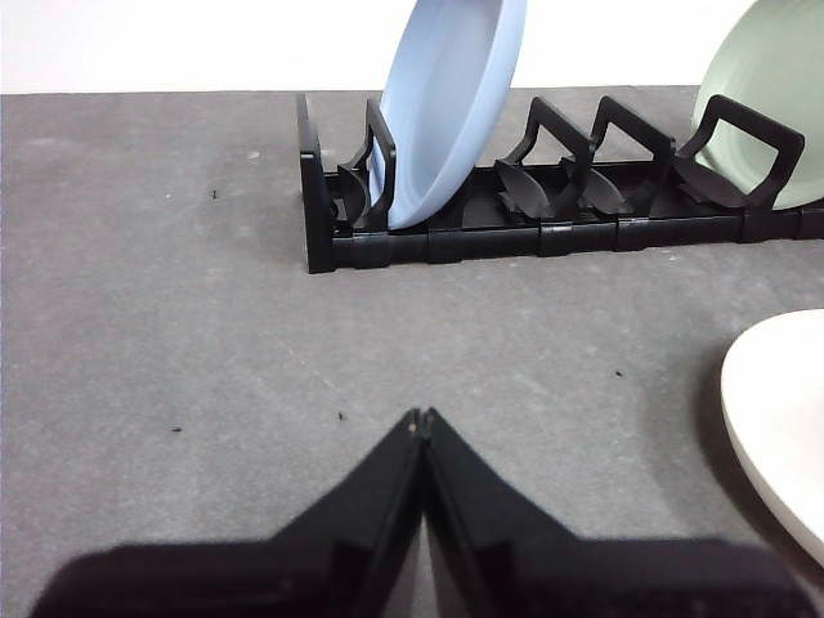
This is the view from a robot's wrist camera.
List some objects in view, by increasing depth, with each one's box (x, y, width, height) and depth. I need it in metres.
- white plate: [721, 310, 103, 255]; 0.287 m
- white plate: [371, 0, 156, 229]; 0.406 m
- black dish rack: [297, 94, 527, 179]; 0.465 m
- white plate: [693, 0, 131, 209]; 0.482 m

